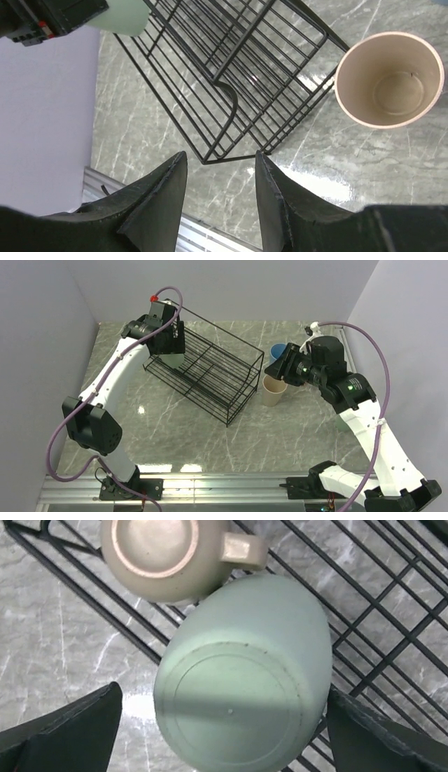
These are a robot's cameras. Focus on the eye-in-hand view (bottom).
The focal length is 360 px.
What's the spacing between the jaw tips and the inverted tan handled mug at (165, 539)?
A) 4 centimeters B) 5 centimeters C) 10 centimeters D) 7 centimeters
D) 7 centimeters
